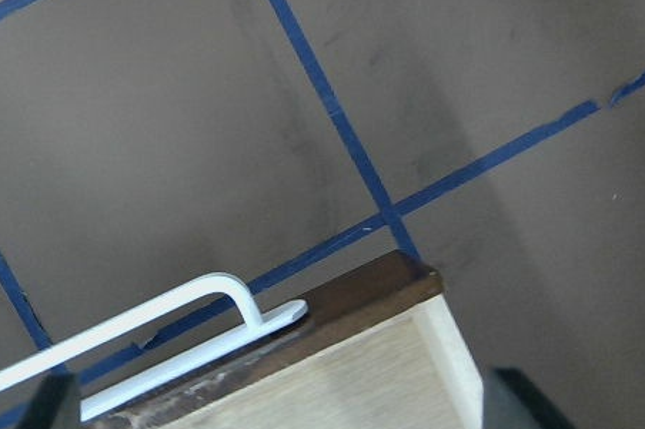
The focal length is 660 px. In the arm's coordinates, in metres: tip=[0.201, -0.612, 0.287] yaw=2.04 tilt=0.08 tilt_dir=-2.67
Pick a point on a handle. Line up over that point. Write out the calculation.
Handle: pixel (260, 324)
Where the gripper would land: (247, 223)
Error right in the image: about 0.002 m
Error up in the image: about -0.026 m
Image right, in the arm's axes = (cos(yaw), sin(yaw)) = (cos(2.04), sin(2.04)) = (-0.452, 0.892)
Image up, in the arm's axes = (-sin(yaw), cos(yaw)) = (-0.892, -0.452)
Move = error right * image right + error up * image up = 0.002 * (-0.452, 0.892) + (-0.026) * (-0.892, -0.452) = (0.022, 0.014) m
Target = tip + move = (0.201, -0.612) + (0.022, 0.014) = (0.223, -0.598) m
Length of the move = sqrt(0.022^2 + 0.014^2) = 0.026 m
Lined up to begin with (within 0.02 m)? 0.026 >= 0.02, so no
